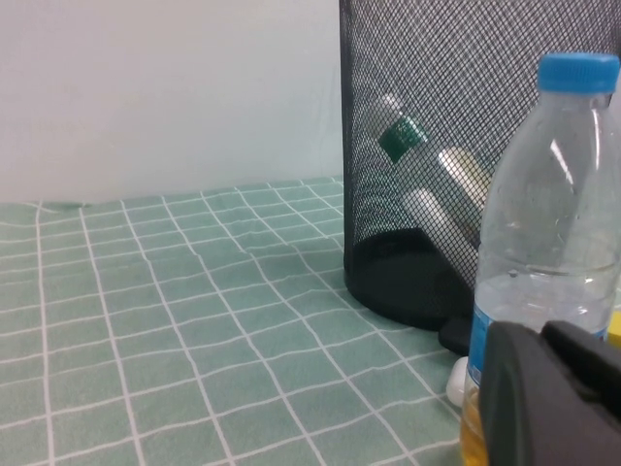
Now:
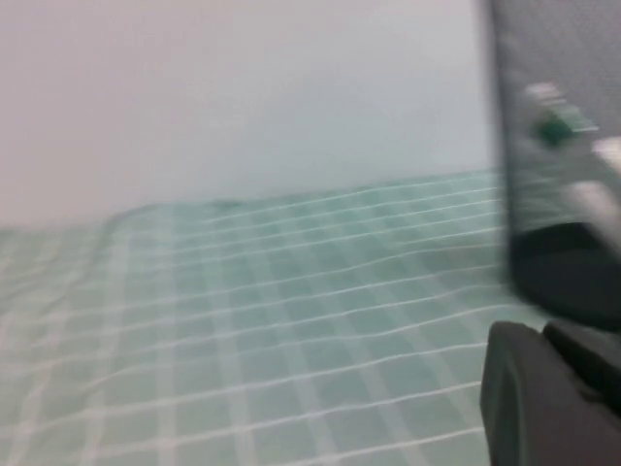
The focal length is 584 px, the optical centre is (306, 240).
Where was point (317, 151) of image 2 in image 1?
[170, 152]
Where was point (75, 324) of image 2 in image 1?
out of view
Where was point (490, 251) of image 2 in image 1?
[335, 256]
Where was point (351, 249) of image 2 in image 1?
[202, 254]
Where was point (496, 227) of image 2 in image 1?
[341, 232]
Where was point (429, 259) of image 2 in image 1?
[279, 264]
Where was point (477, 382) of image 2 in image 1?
[314, 389]
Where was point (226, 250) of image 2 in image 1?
[63, 257]
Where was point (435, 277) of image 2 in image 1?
[283, 282]
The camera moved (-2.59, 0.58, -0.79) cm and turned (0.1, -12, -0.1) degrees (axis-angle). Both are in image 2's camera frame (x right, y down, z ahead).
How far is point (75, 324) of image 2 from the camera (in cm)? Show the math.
In image 1: out of view, so can't triangulate
Estimated depth ≈ 49.3 cm
